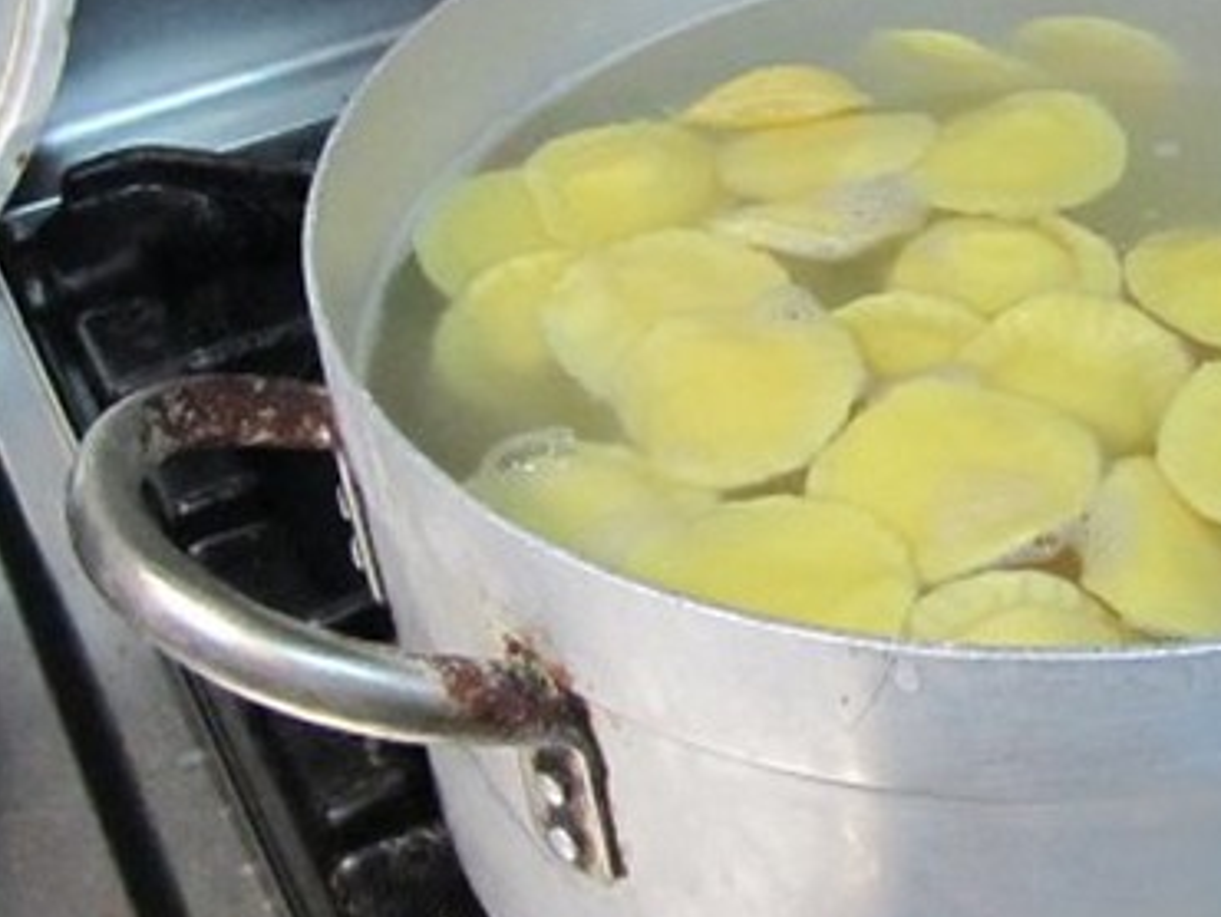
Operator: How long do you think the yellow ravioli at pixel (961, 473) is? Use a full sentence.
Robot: The overall length of the yellow ravioli at pixel (961, 473) works out to 2.3 inches.
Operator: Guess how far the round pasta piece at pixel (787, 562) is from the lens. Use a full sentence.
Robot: The round pasta piece at pixel (787, 562) has a depth from the camera of 28.3 inches.
